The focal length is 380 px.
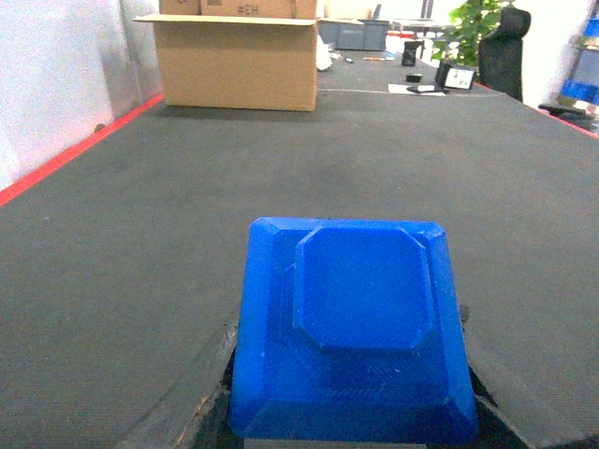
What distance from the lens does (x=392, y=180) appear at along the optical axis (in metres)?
0.732

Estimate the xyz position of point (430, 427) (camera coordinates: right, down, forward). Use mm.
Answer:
(23, 36, 69)

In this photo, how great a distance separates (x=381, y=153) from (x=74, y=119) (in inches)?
27.94

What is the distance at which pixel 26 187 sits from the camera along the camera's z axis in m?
0.668

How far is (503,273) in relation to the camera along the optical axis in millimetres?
480

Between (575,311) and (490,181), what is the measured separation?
0.382 m

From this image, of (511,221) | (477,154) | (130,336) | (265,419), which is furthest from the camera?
(477,154)

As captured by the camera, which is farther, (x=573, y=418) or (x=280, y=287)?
(x=573, y=418)

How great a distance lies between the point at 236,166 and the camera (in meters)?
0.770

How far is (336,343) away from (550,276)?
0.515 meters

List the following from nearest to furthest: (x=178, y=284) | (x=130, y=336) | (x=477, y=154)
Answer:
1. (x=130, y=336)
2. (x=178, y=284)
3. (x=477, y=154)

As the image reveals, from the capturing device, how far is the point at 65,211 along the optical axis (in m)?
0.592

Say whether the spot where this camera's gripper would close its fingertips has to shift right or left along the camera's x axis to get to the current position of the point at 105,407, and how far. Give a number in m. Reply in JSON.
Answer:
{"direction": "left", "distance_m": 0.176}

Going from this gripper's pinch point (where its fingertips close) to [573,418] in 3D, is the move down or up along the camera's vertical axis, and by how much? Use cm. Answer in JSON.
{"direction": "down", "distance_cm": 12.5}

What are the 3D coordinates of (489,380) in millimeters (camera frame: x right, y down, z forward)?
(33, 27, 68)

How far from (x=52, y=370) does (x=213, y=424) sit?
14.19 inches

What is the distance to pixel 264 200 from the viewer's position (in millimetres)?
643

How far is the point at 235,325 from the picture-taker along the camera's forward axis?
0.275 feet

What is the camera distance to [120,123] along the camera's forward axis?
101.7cm

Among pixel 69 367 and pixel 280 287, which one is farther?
pixel 69 367

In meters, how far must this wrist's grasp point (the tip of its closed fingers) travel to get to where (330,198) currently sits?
0.562

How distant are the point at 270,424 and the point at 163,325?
35.8cm

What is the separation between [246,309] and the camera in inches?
2.87

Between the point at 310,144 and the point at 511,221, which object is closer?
the point at 511,221

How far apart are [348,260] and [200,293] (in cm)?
38.9

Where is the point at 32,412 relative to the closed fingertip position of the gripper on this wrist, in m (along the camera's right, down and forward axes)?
(-0.232, 0.123, 0.207)

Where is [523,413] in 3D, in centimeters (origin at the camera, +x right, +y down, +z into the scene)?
(3.6, 3.0, 6.3)
